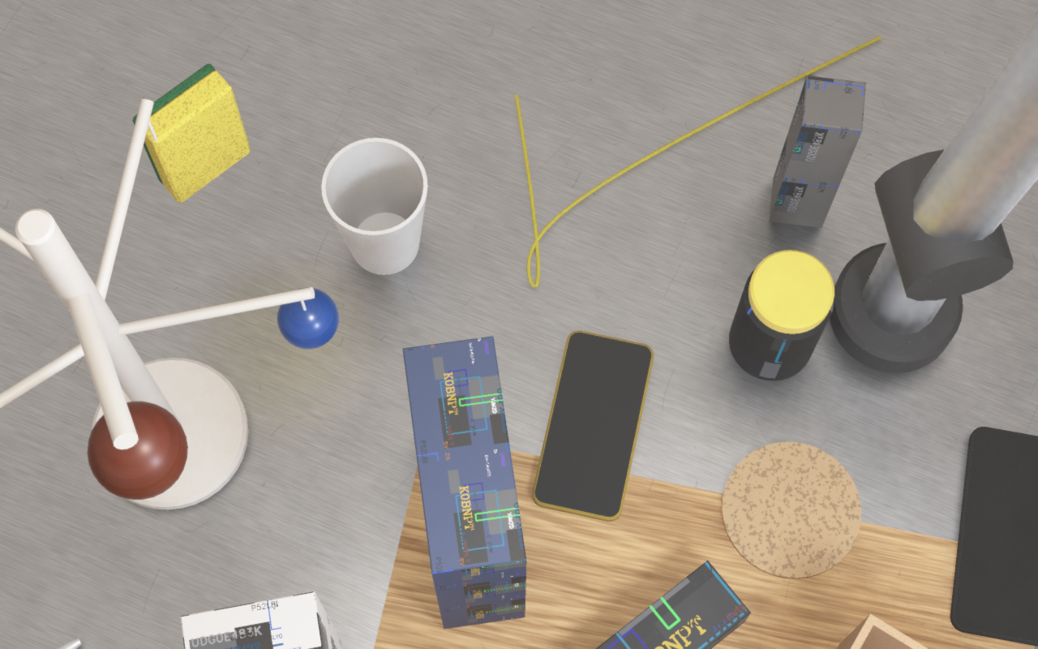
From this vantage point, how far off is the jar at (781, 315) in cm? 126 centimeters
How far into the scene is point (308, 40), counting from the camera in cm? 147 centimeters
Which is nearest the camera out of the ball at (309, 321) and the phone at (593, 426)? The ball
